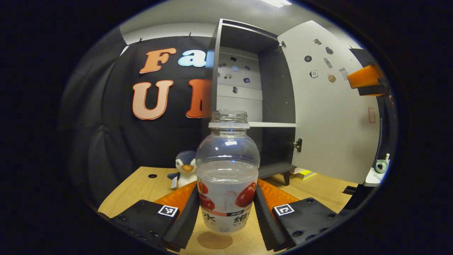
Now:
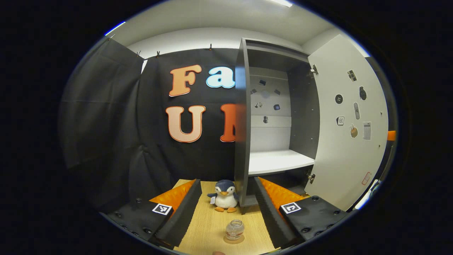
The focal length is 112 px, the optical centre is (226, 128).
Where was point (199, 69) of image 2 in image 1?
[173, 51]
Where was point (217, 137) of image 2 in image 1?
[183, 112]
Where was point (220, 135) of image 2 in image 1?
[186, 110]
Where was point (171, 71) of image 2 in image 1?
[147, 53]
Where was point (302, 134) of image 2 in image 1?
[275, 102]
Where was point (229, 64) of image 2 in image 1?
[202, 48]
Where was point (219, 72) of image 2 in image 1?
[192, 54]
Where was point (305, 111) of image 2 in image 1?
[276, 80]
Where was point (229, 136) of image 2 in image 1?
[196, 112]
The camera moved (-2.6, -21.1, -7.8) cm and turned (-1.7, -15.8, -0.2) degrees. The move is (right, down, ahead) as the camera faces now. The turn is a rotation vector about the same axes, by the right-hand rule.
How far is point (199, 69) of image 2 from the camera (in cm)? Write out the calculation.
In image 1: (173, 51)
Lens distortion: too large to triangulate
Depth by eye: about 82.2 cm
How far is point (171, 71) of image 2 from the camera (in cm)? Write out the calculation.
In image 1: (147, 53)
Lens distortion: too large to triangulate
Depth by eye: about 80.3 cm
